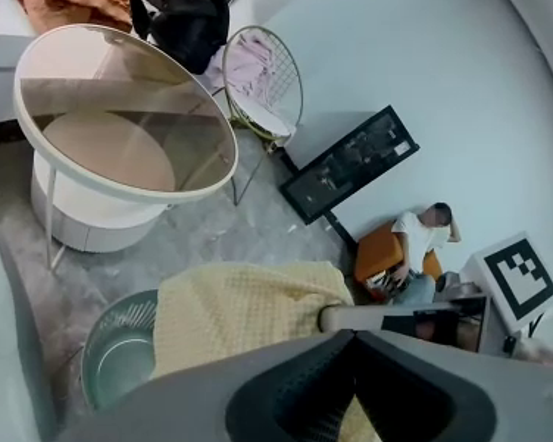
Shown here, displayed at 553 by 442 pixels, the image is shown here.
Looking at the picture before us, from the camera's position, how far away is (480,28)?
98.0 cm

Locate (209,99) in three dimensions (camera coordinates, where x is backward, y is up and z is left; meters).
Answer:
(-0.753, 0.418, 0.252)

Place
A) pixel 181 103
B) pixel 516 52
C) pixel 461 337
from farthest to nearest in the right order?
pixel 516 52 > pixel 181 103 > pixel 461 337

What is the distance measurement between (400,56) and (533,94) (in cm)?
130.0

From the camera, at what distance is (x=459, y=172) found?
4.734 feet

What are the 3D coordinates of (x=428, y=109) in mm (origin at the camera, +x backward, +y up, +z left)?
(-1412, 947, -1181)

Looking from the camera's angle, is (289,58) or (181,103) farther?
(289,58)

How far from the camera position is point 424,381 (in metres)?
0.05

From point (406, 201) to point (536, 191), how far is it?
1.35 m

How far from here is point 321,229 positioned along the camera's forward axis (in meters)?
1.89

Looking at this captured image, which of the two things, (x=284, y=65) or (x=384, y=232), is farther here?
(x=384, y=232)

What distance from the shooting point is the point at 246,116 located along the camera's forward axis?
875 millimetres

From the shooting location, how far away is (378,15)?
1.30m

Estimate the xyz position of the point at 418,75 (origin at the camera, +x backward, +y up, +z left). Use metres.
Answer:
(-1.359, 1.219, -1.064)

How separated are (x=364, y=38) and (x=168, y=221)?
1910 mm

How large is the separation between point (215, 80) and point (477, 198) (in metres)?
2.12

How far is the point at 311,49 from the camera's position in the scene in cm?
156.5

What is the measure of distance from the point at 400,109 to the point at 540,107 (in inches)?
54.73

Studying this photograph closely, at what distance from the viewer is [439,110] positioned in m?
1.38

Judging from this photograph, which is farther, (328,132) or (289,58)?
(328,132)

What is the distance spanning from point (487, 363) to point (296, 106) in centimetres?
133.7

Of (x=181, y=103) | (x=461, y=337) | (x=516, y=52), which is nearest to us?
(x=461, y=337)

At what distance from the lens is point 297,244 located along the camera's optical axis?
1524mm
